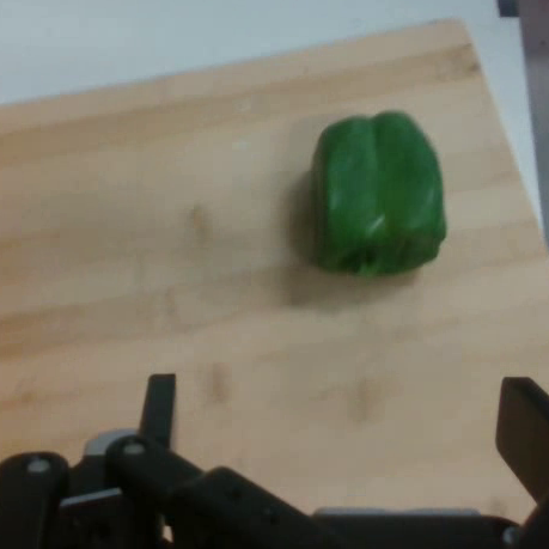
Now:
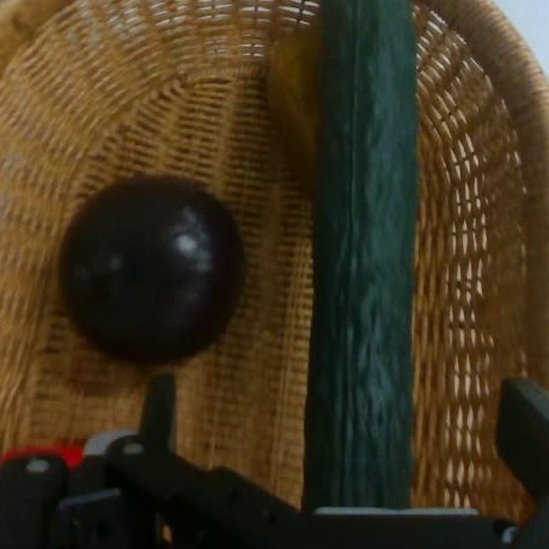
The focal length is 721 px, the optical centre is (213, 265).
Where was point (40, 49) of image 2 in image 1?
out of view
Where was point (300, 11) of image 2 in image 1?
out of view
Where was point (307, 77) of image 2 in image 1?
out of view
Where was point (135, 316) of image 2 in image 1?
out of view
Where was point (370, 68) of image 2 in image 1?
out of view
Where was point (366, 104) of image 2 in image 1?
out of view
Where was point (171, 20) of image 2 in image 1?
out of view
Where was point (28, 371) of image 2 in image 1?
out of view
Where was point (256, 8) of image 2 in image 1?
out of view
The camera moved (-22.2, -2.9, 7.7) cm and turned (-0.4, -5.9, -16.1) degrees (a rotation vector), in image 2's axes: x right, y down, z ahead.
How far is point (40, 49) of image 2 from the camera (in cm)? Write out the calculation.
Match in image 1: out of view, so can't triangulate
Depth ≈ 34.7 cm
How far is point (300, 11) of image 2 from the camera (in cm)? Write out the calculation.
Match in image 1: out of view, so can't triangulate
Depth ≈ 37.6 cm
